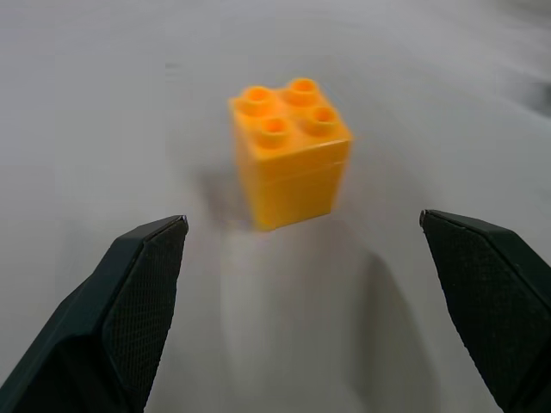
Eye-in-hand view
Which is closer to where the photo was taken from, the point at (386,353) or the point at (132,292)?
The point at (132,292) is in front.
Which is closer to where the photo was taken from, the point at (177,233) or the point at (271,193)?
The point at (177,233) is in front.
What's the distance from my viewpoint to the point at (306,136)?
Somewhere near 10.8 cm.
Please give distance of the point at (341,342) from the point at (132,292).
Somewhere around 6.7 cm.
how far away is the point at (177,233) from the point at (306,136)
I'd say 5.0 cm.
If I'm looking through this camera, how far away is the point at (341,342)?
The depth is 10.4 cm.
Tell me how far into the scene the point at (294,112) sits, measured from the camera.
Maybe 11.5 cm.
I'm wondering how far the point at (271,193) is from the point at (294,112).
My estimate is 2.9 cm.
